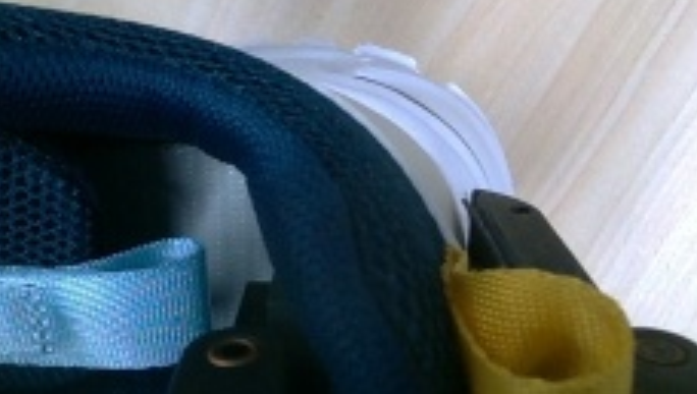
(1) Camera distance of pixel (457,50) (centimetres)?
Solution: approx. 23.7 centimeters
(2) How far is pixel (695,178) from where the picture was taken (centimetres)?
Solution: approx. 24.2 centimeters
(3) Depth estimate for pixel (276,16), please. (Unit: centimetres)
Solution: approx. 23.5 centimeters
(4) Along the viewing direction, how far away is pixel (490,389) (centimetres)?
Solution: approx. 6.5 centimeters
(5) What's the distance to pixel (689,56) from the camera position (centimetres)?
Solution: approx. 23.7 centimeters
(6) what depth is pixel (560,142) at
(Unit: centimetres)
Solution: approx. 24.1 centimeters
(7) Distance of pixel (597,71) from the lens (centimetres)?
Solution: approx. 23.8 centimeters
